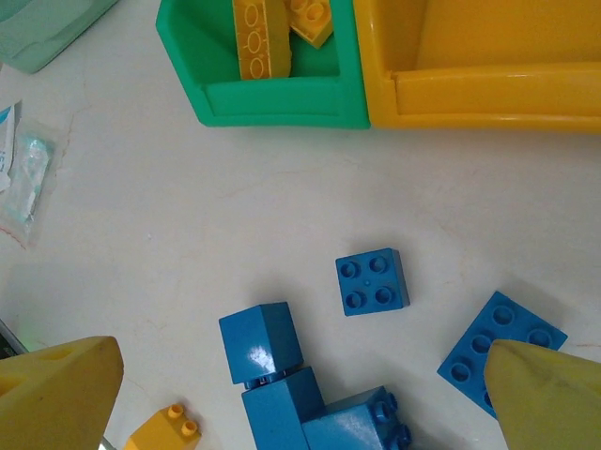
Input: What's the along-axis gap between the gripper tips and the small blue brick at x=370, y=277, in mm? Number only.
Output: 93
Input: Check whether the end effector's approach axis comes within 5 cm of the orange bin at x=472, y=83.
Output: No.
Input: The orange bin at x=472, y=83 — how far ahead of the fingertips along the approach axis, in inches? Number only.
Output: 4
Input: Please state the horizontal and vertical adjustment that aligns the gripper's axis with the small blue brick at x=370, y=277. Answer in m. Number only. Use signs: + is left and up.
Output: [-0.04, -0.04]
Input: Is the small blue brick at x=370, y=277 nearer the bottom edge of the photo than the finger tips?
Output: No.
